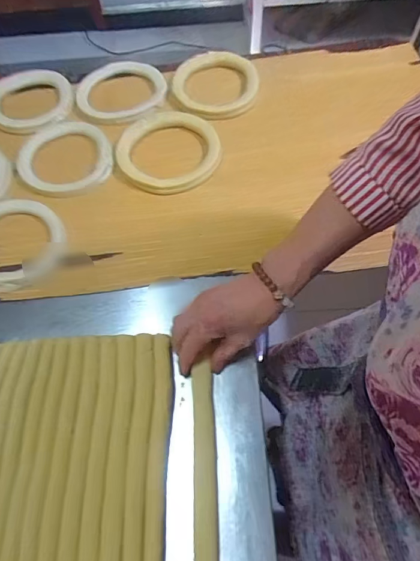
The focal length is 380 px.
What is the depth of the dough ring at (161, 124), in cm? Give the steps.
Opposite edges: (114, 151), (221, 151)
Real span ≈ 16.2 cm
Span in the image = 221 - 114 = 107 px
Depth = focal length × real span / span in the image = 380 × 16.2 / 107 = 57.5 cm
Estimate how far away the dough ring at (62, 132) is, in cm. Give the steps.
Opposite edges: (16, 160), (113, 160)
Real span ≈ 14.8 cm
Span in the image = 113 - 16 = 97 px
Depth = focal length × real span / span in the image = 380 × 14.8 / 97 = 58.0 cm
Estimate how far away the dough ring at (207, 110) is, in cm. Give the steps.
Opposite edges: (170, 85), (259, 85)
Real span ≈ 14.9 cm
Span in the image = 259 - 170 = 89 px
Depth = focal length × real span / span in the image = 380 × 14.9 / 89 = 63.6 cm
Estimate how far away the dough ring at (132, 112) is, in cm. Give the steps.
Opposite edges: (78, 109), (162, 73)
Real span ≈ 15.5 cm
Span in the image = √((162 - 78)² + (109 - 73)²) = 91 px
Depth = focal length × real span / span in the image = 380 × 15.5 / 91 = 64.7 cm
